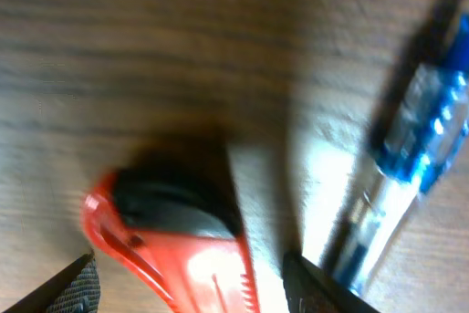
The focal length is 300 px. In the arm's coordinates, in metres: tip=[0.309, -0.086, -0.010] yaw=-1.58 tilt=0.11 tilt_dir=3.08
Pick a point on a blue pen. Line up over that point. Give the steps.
Blue pen: pixel (401, 153)
Going straight down, the gripper lands at: (192, 269)
Offset right in the image ≈ 0.047 m
Offset up in the image ≈ 0.046 m
Image right, in the arm's axes = (cos(yaw), sin(yaw)) = (cos(-1.58), sin(-1.58)) = (-0.009, -1.000)
Image up, in the arm's axes = (-sin(yaw), cos(yaw)) = (1.000, -0.009)
Move = offset right × image right + offset up × image up = 0.047 × (-0.009, -1.000) + 0.046 × (1.000, -0.009) = (0.046, -0.047) m
Goal = tip + move = (0.309, -0.086) + (0.046, -0.047) = (0.355, -0.133) m
Distance to move = √(0.046² + (-0.047)²) = 0.066 m
Lined up to begin with (within 0.02 m)? 0.066 ≥ 0.02, so no
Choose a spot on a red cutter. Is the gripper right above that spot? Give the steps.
Red cutter: pixel (205, 257)
Going straight down, the gripper lands at: (192, 269)
Offset right in the image ≈ 0.003 m
Offset up in the image ≈ 0.016 m
Image right, in the arm's axes = (cos(yaw), sin(yaw)) = (cos(-1.58), sin(-1.58)) = (-0.009, -1.000)
Image up, in the arm's axes = (-sin(yaw), cos(yaw)) = (1.000, -0.009)
Move = offset right × image right + offset up × image up = 0.003 × (-0.009, -1.000) + 0.016 × (1.000, -0.009) = (0.016, -0.003) m
Goal = tip + move = (0.309, -0.086) + (0.016, -0.003) = (0.325, -0.089) m
Distance to move = √(0.016² + (-0.003)²) = 0.016 m
Lined up (within 0.02 m)? 0.016 < 0.02, so yes
